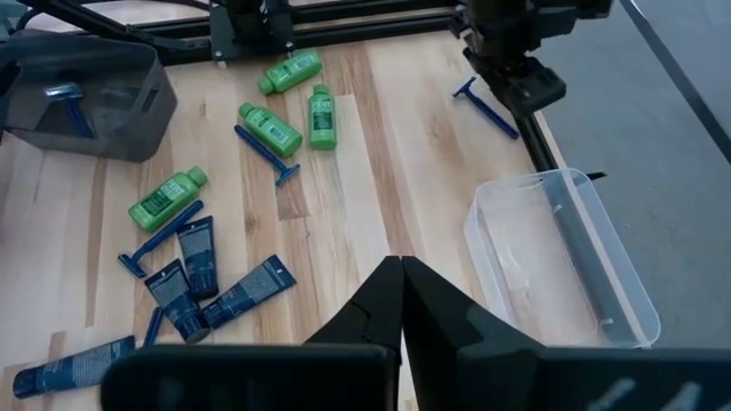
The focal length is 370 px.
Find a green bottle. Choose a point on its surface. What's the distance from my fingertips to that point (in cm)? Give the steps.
Where the fingertips would meet: at (402, 269), depth ≈ 10.9 cm
Green bottle: at (161, 204), depth ≈ 45.6 cm
Forward = object depth - fingertip depth = 45.6 - 10.9 = 34.7 cm
Right of the fingertips ≈ -26.2 cm
Down from the fingertips ≈ -2.0 cm
Total distance = √(forward² + right² + down²) = √(34.7² + (-26.2)² + (-2.0)²) = 43.5 cm
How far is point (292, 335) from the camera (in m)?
0.425
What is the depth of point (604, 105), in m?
1.714
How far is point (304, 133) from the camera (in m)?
0.533
